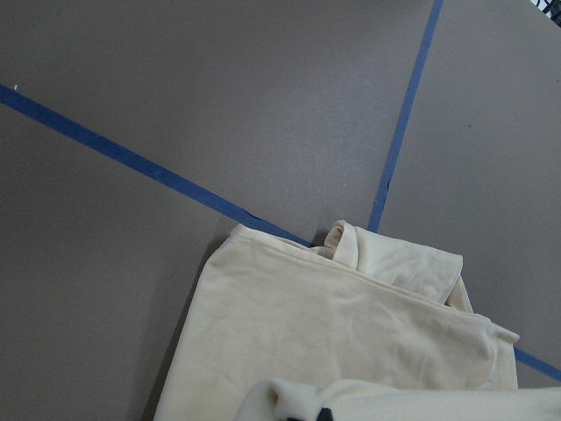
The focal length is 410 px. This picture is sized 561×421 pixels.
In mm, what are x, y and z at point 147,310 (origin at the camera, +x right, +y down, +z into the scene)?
(-80, 59, 246)

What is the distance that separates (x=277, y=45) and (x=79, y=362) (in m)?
0.259

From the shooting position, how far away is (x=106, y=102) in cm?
25.9

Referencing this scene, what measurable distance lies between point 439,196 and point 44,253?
30.6cm

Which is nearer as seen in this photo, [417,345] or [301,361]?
[301,361]

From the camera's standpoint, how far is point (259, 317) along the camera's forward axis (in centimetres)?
26.6

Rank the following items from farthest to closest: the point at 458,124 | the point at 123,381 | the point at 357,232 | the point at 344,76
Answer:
the point at 458,124 > the point at 344,76 > the point at 357,232 > the point at 123,381

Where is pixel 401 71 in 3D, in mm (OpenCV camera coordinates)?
(109, -129, 371)

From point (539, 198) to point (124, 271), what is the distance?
403 mm

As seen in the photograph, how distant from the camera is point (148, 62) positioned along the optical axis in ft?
0.902

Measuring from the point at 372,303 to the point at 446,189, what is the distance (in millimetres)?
138

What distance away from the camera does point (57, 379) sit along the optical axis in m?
0.221

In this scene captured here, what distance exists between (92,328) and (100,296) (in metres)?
0.018

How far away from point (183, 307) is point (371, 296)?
135 millimetres

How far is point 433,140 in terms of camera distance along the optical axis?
0.371 m

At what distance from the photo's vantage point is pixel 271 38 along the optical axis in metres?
0.319

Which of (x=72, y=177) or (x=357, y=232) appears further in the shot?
(x=357, y=232)

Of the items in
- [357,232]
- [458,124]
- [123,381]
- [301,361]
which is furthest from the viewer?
[458,124]

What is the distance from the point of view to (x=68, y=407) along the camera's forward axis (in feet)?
0.725

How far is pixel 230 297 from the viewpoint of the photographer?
0.262m

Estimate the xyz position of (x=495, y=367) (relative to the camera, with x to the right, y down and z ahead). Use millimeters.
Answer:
(181, 130, 342)

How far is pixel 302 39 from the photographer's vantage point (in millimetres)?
332

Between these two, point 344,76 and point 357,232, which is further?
point 344,76
